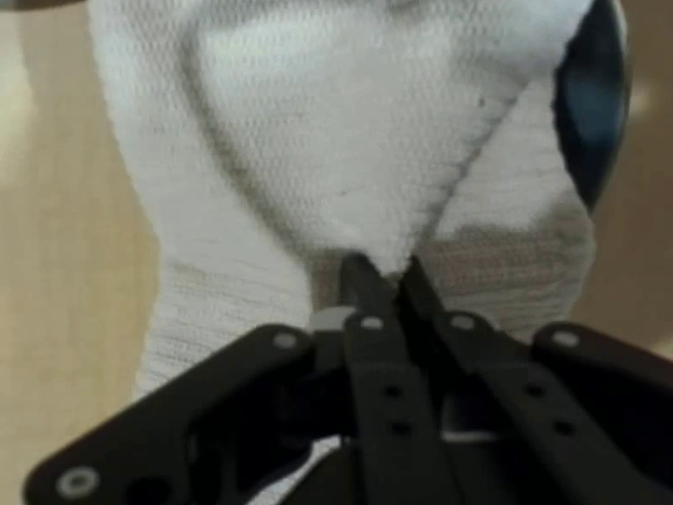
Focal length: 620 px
Determine whether the surface at column 253, row 246 or the surface at column 453, row 396 is closer to the camera.
A. the surface at column 253, row 246
B. the surface at column 453, row 396
=> B.
How far into the scene is the surface at column 492, row 251, counting from the camera?
A. 0.297 metres
B. 0.162 metres
C. 0.546 metres
=> B.
Based on this photo, what's the distance between the surface at column 367, row 207 and the surface at column 453, row 396?
A. 0.108 metres
B. 0.051 metres
=> B.
Which is farther out, the surface at column 648, row 47 or the surface at column 367, row 207?
A. the surface at column 367, row 207
B. the surface at column 648, row 47
=> B.
depth of the surface at column 131, row 195
A. 0.370 metres
B. 0.252 metres
=> B.
depth from camera for the surface at column 515, row 246
A. 0.251 metres
B. 0.597 metres
C. 0.387 metres
D. 0.163 metres
=> D.
How far apart are the surface at column 515, row 246 and the surface at column 492, row 251 in real space, point to point in metres?
=> 0.006 metres.
